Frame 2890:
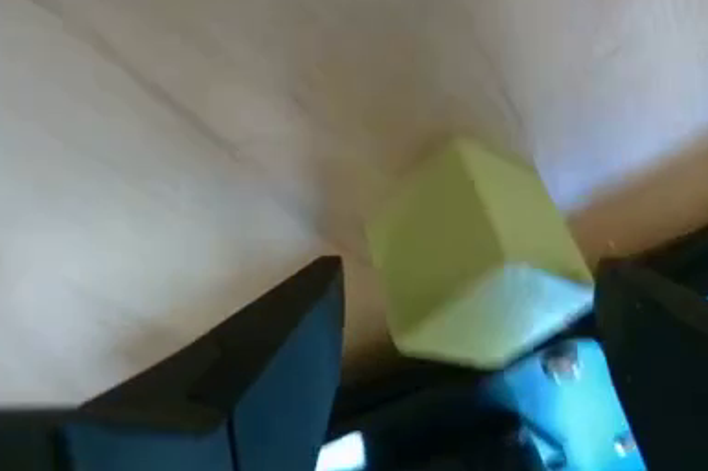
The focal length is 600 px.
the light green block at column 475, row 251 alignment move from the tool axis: right 0 mm, up 10 mm
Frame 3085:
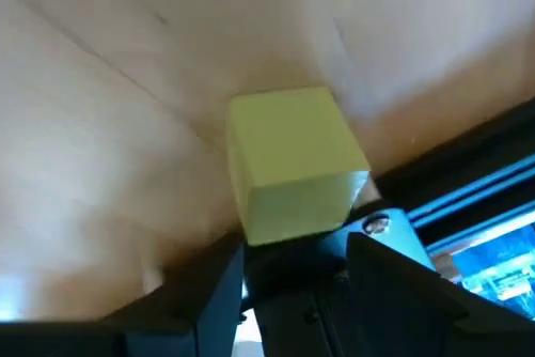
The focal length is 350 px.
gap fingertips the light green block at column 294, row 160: 38 mm
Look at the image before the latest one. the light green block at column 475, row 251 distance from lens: 101 mm
